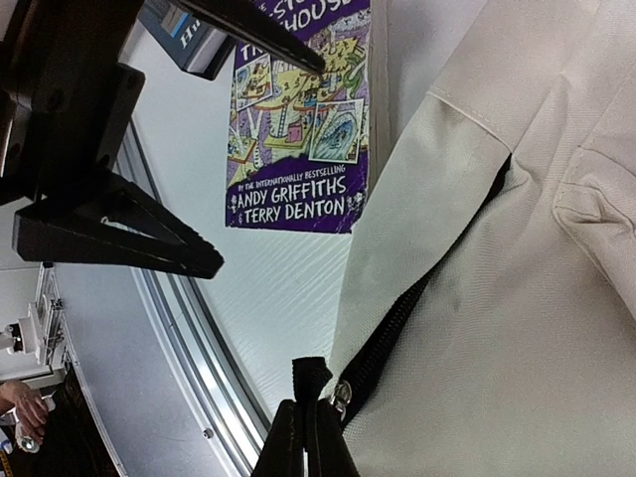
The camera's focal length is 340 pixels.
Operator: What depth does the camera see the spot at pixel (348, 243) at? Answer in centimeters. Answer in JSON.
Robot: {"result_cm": 22.7}
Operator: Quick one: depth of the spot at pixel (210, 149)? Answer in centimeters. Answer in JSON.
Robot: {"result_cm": 30.7}
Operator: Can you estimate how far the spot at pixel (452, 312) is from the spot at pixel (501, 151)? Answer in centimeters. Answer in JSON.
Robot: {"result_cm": 9.1}
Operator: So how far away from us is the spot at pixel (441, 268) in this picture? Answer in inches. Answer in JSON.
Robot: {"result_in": 7.1}
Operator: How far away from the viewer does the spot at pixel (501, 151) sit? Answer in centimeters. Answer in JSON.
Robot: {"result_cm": 15.0}
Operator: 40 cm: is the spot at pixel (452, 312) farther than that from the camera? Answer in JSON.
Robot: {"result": false}
